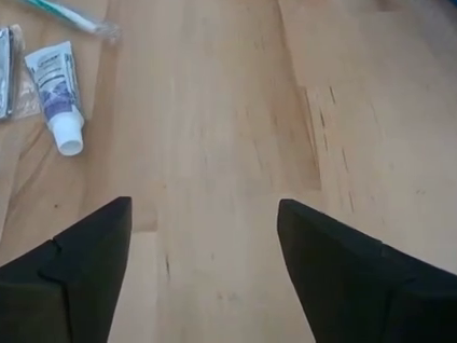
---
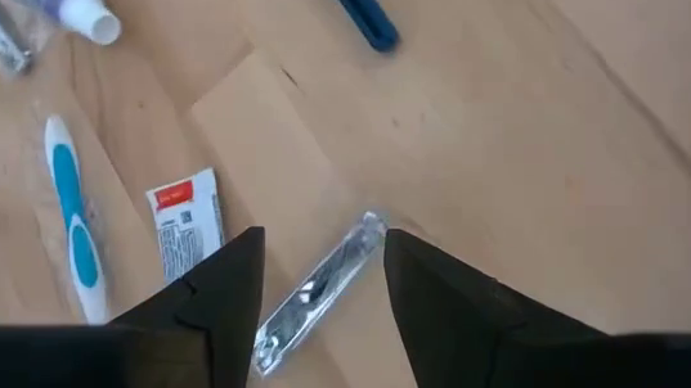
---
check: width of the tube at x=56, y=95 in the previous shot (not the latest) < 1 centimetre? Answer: no
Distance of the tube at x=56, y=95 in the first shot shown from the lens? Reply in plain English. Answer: From the lens, the tube at x=56, y=95 in the first shot shown is about 22.1 centimetres away.
